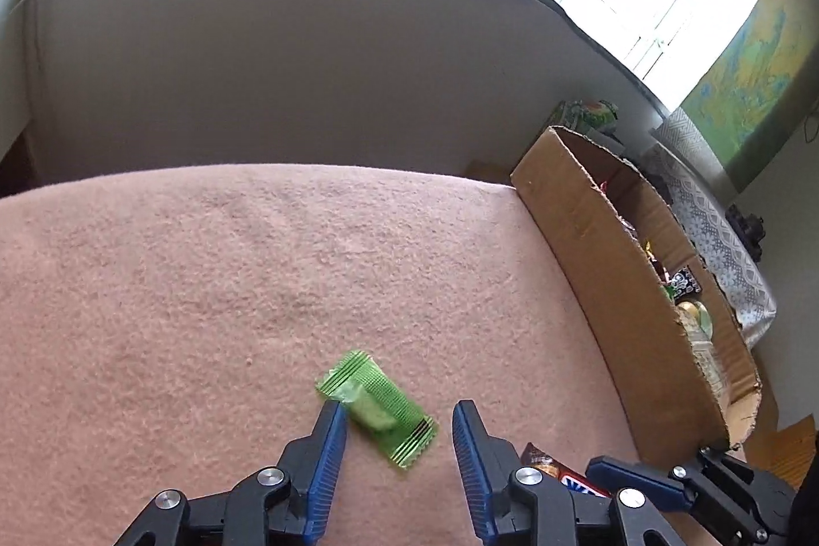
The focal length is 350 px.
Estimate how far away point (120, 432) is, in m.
0.09
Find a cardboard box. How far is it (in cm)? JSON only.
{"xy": [674, 415], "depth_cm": 14.8}
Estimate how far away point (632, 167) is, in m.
0.28
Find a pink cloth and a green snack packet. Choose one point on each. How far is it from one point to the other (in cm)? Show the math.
Pink cloth: pixel (143, 332), depth ≈ 11.1 cm
Green snack packet: pixel (398, 425), depth ≈ 13.1 cm
Gap in the image plane ≈ 10.5 cm
Depth gap = 13.1 - 11.1 = 2.0 cm
Total distance = sqrt(gap in the image plane^2 + depth gap^2) = sqrt(10.5^2 + 2.0^2) = 10.7 cm
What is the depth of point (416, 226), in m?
0.20
